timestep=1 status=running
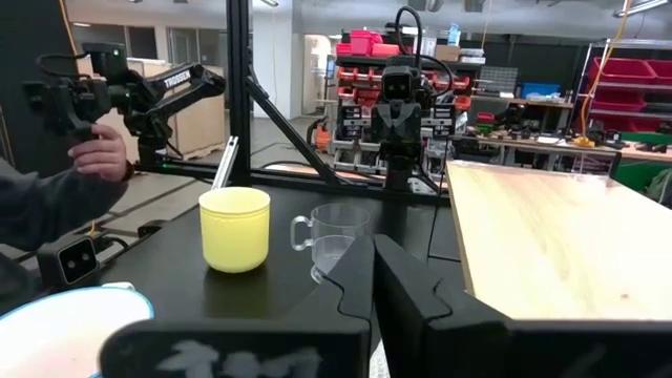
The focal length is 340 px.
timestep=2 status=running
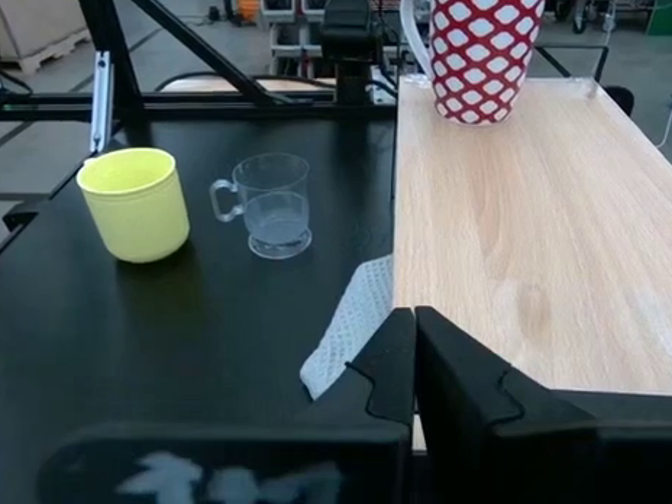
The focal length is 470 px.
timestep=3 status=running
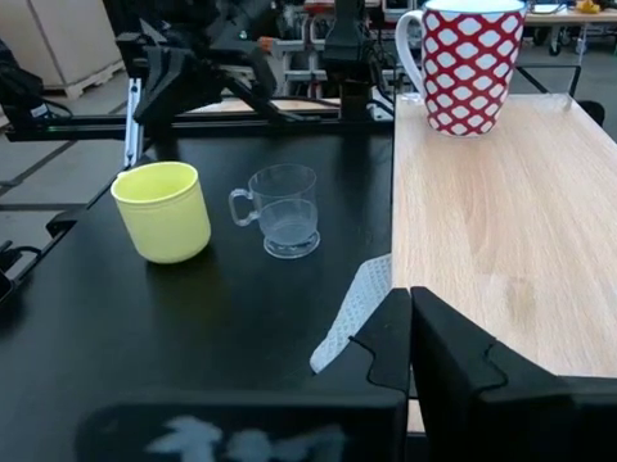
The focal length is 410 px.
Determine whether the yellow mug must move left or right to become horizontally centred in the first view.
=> right
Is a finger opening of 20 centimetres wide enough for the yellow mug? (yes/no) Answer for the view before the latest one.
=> yes
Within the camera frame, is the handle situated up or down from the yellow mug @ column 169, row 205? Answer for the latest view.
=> up
